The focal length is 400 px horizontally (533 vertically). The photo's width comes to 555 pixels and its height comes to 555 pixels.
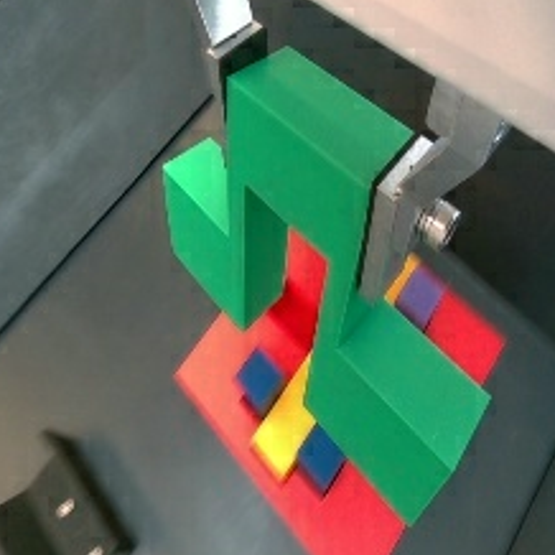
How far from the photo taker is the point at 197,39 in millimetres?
559

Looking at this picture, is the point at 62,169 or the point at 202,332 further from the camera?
the point at 62,169

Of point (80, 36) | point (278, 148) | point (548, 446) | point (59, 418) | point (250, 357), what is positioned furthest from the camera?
point (80, 36)

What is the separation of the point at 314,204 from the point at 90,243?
0.47 m

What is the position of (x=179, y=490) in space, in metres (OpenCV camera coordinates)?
(-0.102, 0.167, 0.412)

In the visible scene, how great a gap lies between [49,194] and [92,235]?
60 millimetres

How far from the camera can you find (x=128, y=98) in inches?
20.71

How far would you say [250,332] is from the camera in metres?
0.40

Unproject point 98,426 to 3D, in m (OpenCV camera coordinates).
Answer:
(-0.200, 0.125, 0.441)

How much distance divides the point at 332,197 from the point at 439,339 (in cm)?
30.3

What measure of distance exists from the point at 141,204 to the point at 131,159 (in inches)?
1.90

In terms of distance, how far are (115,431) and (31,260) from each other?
19.7cm

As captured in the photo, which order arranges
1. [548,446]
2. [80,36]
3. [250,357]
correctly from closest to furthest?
[250,357]
[548,446]
[80,36]

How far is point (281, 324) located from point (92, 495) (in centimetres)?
22.4

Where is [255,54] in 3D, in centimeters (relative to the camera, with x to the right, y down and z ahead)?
(-0.8, -6.0, 14.4)

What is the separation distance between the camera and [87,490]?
38.5cm

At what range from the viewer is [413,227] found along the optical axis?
0.357 ft

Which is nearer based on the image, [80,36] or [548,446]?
[548,446]

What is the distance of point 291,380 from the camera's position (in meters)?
0.38

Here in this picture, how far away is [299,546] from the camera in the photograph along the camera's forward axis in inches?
15.10

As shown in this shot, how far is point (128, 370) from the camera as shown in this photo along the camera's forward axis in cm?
45.9

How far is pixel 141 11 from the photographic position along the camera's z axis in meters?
0.53

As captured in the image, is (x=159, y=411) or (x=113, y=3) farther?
(x=113, y=3)
